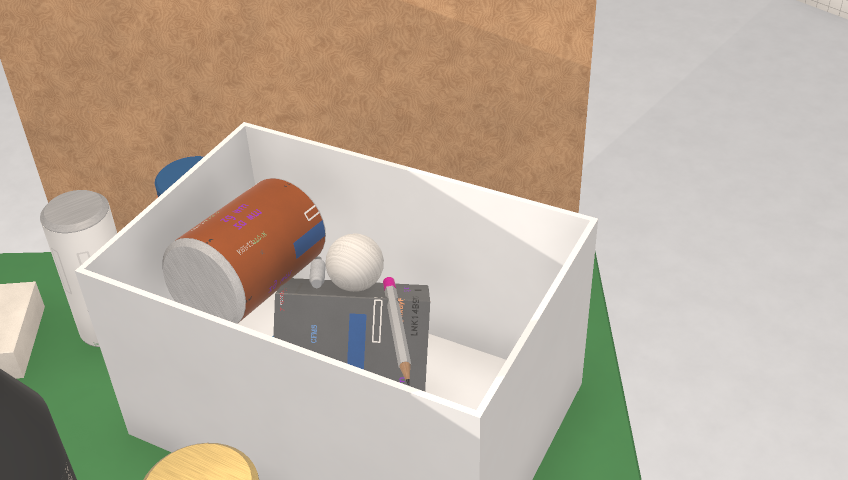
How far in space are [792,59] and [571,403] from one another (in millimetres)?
2320

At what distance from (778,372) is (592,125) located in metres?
0.90

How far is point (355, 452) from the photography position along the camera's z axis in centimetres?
66.4

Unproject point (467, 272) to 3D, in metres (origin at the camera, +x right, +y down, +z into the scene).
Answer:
(0.034, 0.026, 0.804)

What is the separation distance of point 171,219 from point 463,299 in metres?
0.24

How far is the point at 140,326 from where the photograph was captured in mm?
694

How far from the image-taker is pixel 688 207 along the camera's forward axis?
235.4 cm

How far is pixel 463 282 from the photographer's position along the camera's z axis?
32.00 inches

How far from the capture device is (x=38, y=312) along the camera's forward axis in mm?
896

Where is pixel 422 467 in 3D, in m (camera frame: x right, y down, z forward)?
(-0.001, 0.142, 0.638)

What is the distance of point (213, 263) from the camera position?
706 millimetres

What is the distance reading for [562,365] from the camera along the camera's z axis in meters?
0.74

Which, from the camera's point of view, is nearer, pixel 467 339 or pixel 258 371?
pixel 258 371

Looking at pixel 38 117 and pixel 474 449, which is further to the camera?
pixel 38 117

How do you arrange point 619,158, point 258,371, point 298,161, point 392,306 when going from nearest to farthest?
point 258,371, point 392,306, point 298,161, point 619,158

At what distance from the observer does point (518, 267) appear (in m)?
0.78

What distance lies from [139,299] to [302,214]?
0.480 feet
